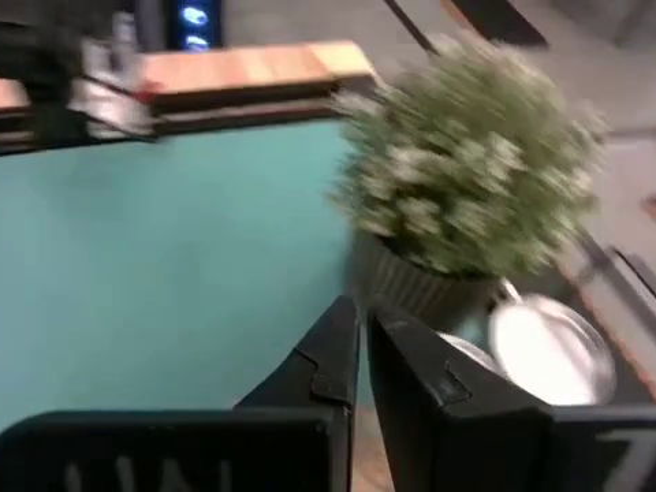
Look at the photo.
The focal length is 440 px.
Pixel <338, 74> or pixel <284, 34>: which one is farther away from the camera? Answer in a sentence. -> That's pixel <284, 34>.
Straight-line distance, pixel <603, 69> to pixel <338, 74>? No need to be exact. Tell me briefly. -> Close to 234 cm.
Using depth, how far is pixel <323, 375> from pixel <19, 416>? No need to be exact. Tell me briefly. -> Approximately 34 cm.
